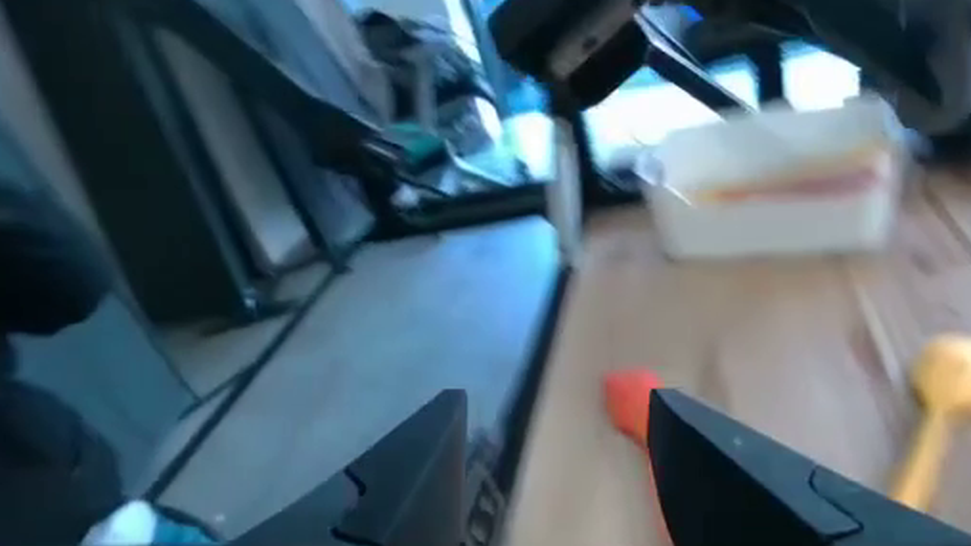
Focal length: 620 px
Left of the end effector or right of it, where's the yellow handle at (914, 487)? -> right
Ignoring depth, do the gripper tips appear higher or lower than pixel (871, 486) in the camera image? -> higher
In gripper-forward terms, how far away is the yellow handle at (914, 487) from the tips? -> approx. 16.4 centimeters
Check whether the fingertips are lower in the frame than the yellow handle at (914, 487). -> no
